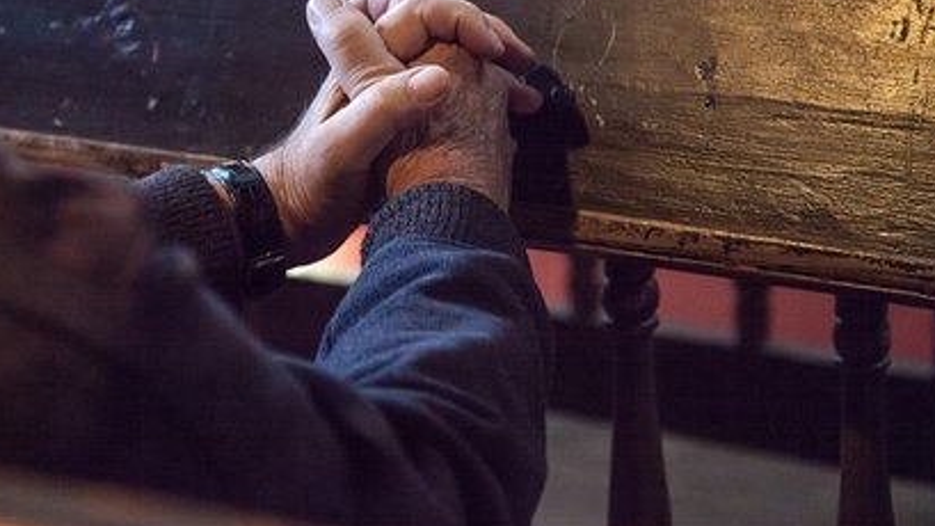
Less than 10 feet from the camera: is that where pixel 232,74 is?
Yep
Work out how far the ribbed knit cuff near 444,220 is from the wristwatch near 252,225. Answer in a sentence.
Going straight from the ribbed knit cuff near 444,220 to the wristwatch near 252,225 covers 0.5 feet.
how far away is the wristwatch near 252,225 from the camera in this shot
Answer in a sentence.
The camera is separated from the wristwatch near 252,225 by 4.7 feet.
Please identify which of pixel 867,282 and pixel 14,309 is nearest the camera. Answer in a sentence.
Looking at pixel 867,282 and pixel 14,309, what sits nearer the lens is pixel 14,309.
